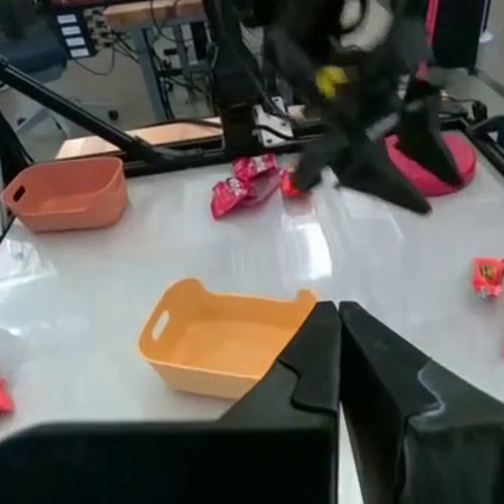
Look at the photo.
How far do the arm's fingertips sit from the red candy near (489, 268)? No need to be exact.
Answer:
It's 42 cm.
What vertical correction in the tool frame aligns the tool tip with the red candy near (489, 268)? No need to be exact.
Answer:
Shift 13 cm down.
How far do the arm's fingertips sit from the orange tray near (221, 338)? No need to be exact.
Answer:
It's 37 cm.
